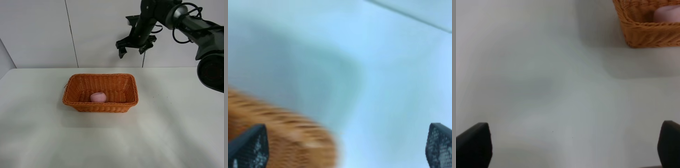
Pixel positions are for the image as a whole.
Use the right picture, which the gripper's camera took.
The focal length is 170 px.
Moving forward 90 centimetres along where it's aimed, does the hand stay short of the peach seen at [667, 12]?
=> No.
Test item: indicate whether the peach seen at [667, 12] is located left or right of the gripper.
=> Right.
